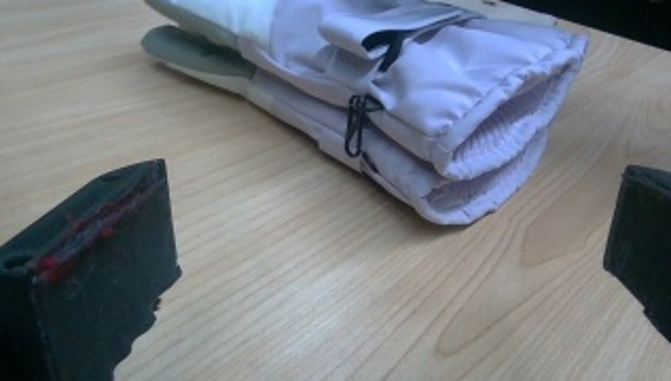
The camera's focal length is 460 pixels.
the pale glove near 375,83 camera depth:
0.184 m.
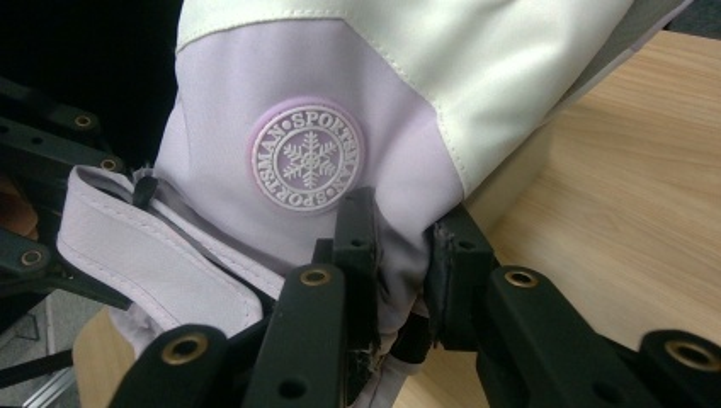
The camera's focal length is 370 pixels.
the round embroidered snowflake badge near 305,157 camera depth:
0.083 m.
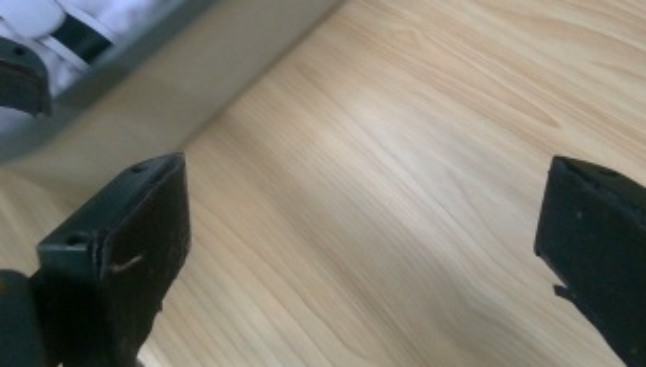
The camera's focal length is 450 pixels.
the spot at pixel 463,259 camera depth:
0.219 m.
